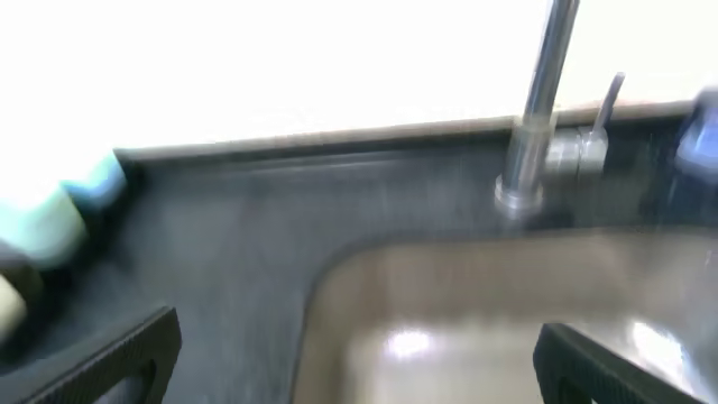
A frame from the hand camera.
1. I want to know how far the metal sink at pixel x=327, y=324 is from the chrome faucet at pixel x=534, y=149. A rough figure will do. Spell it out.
Two hundred fifty-seven millimetres.
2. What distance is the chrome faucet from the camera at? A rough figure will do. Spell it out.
Three hundred forty-eight millimetres.
